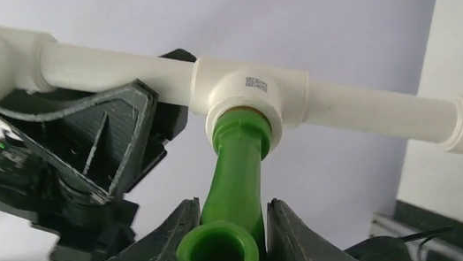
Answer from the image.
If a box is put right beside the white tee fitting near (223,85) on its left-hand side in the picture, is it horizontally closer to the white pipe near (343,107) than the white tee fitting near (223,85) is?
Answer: no
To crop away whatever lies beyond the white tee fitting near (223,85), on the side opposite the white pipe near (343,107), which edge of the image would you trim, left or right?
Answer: left
